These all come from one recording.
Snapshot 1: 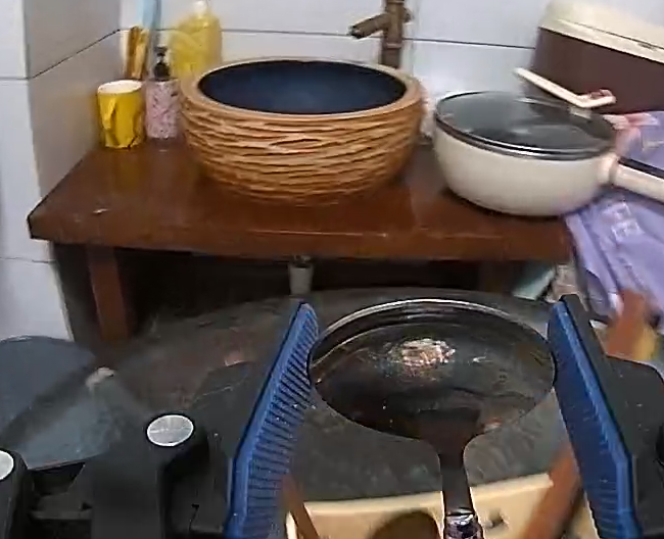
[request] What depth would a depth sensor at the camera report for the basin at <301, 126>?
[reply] approximately 79.9 cm
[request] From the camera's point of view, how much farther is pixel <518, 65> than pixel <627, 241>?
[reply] approximately 33.4 cm
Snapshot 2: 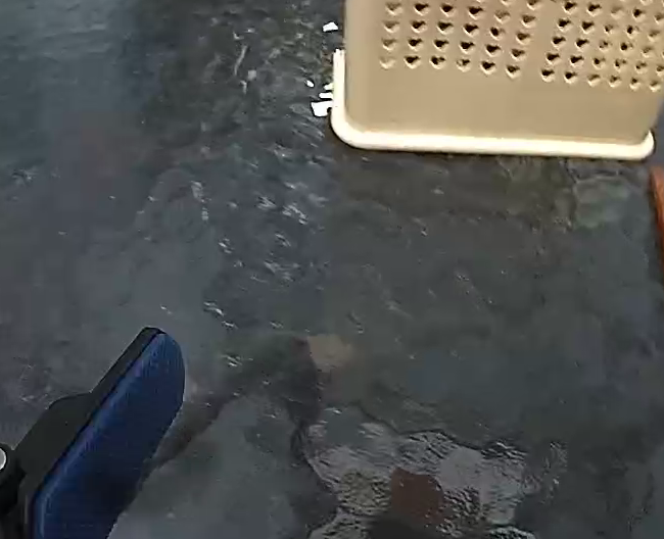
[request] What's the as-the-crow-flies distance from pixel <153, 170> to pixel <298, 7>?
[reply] approximately 12.6 cm
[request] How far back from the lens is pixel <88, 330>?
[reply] approximately 18.2 cm
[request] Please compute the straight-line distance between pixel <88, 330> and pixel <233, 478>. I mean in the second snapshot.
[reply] approximately 6.3 cm
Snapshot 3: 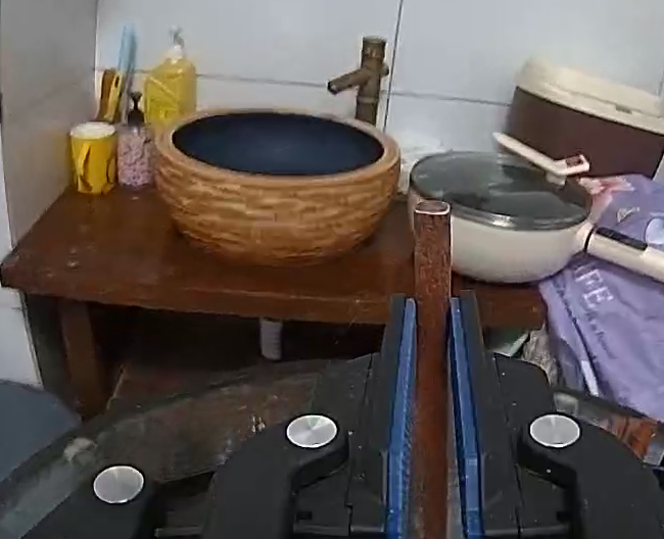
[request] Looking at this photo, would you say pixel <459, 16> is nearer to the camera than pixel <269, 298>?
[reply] no
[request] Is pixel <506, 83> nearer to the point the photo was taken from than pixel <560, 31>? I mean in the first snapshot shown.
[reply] no
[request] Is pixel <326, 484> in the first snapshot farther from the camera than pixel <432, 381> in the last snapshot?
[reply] yes
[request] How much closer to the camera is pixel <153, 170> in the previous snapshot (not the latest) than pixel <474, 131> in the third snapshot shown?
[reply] 99.4 cm
